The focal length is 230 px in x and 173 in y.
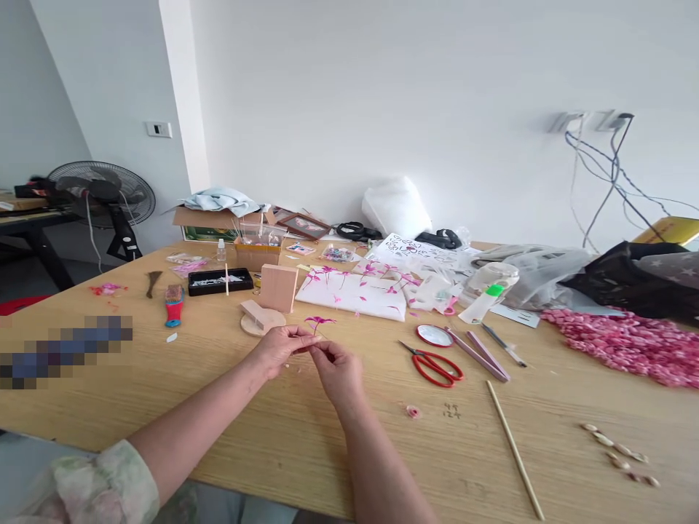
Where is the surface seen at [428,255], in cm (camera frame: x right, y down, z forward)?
(30.8, -3.5, 104.0)

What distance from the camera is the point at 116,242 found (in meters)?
1.156

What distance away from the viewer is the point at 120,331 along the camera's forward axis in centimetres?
35.3

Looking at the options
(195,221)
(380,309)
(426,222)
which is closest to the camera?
(380,309)

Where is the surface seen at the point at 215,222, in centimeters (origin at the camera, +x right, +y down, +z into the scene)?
(-45.3, -17.9, 69.4)

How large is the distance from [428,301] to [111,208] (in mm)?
1355

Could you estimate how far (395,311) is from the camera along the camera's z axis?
1.918 feet

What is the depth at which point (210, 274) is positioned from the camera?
0.586 meters

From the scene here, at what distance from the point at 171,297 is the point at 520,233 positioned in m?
1.433

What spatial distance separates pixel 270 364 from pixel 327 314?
0.859 feet

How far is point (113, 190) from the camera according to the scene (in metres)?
0.795

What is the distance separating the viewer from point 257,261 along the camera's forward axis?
637 mm

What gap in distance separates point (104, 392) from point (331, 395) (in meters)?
0.336

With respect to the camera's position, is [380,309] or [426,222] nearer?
[380,309]

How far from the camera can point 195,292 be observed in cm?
50.5

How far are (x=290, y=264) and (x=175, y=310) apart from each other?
0.415 metres

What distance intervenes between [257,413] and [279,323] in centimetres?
19.6

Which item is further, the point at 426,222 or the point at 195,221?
the point at 426,222

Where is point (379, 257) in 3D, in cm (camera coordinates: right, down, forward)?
(10.2, -2.4, 90.6)

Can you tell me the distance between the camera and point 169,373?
0.311 metres

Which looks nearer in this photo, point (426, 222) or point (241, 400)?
point (241, 400)

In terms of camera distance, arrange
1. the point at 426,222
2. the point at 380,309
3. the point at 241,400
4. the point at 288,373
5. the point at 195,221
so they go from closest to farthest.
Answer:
1. the point at 241,400
2. the point at 288,373
3. the point at 380,309
4. the point at 195,221
5. the point at 426,222

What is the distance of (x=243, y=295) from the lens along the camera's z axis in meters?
0.547
